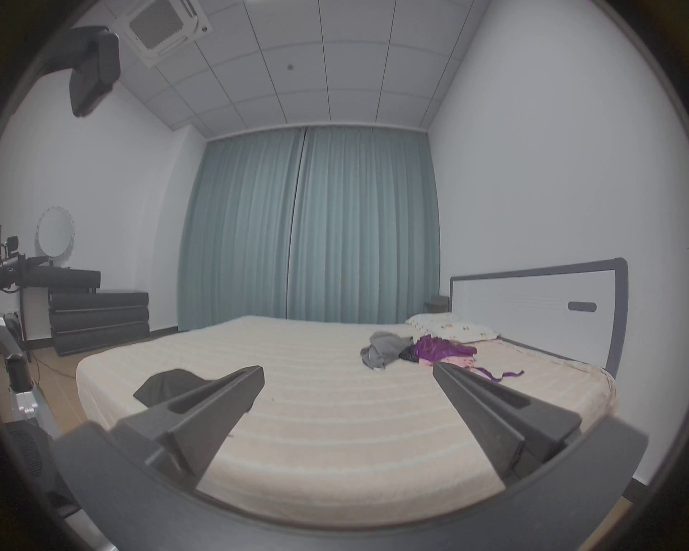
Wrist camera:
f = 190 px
What's the depth to the spot at (228, 343)? Tell me briefly. -> Approximately 0.85 meters.
Can you tell how far the spot at (262, 323) is from the camera? Tell me briefly. -> Close to 1.42 meters.
Which has the larger distance to the camera, the spot at (278, 365) or the spot at (281, 180)? Tell me briefly. -> The spot at (281, 180) sits farther back.
what's the real distance the spot at (278, 365) to the spot at (440, 153)
Tell me briefly. -> ~2.55 meters
Looking at this photo, what's the depth of the spot at (297, 265)? Tell me briefly. -> The spot at (297, 265) sits about 2.00 meters away.
